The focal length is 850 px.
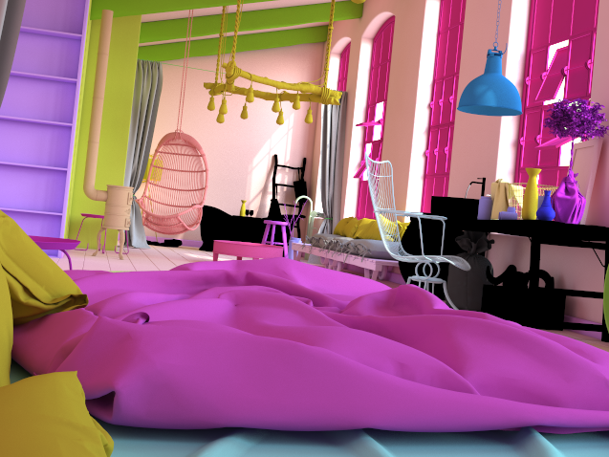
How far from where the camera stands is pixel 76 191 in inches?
431

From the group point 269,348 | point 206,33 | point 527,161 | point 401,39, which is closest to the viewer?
point 269,348

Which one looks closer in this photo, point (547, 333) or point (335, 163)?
point (547, 333)

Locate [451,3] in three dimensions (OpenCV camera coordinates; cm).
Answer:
(177, -271, 1010)

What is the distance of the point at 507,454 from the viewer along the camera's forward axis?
1.72 metres

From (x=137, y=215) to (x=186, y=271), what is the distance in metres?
10.0

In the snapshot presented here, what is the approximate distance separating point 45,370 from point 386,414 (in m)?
0.72

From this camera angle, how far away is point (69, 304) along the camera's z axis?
220 cm

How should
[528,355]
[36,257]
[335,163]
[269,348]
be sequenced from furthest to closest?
[335,163] > [36,257] > [528,355] > [269,348]

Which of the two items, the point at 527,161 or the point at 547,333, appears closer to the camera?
the point at 547,333

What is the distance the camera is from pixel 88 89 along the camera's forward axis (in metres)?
10.9

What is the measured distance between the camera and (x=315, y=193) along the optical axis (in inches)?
577

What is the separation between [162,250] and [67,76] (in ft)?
13.3

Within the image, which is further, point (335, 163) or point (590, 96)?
point (335, 163)

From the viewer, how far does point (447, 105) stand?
993 cm

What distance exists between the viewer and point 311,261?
1301cm

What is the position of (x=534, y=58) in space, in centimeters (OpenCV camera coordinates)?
(219, -161, 801)

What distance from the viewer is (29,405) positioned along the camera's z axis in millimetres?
1204

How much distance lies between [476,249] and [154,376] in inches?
246

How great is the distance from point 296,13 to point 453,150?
15.1 feet

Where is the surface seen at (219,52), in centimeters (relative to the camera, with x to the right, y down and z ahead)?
(-111, -230, 1098)

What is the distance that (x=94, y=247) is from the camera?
11030mm

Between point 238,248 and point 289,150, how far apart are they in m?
5.00
